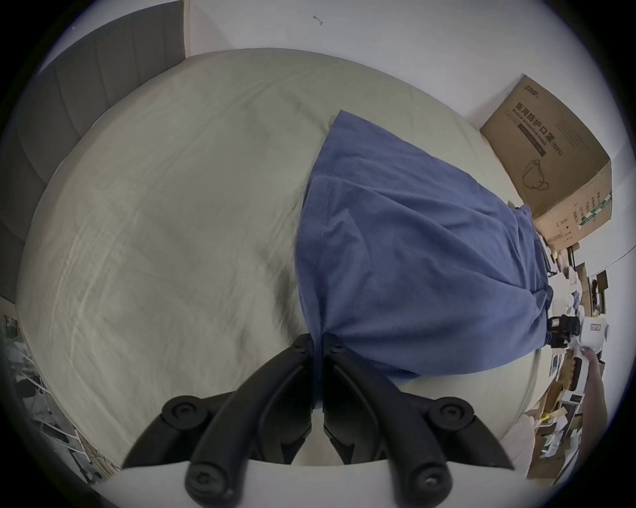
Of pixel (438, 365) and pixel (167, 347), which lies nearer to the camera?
Pixel (167, 347).

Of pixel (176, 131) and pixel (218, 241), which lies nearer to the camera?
Pixel (218, 241).

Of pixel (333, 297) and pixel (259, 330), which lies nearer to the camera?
Pixel (259, 330).

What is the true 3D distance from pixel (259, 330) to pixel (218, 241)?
3.0 inches.

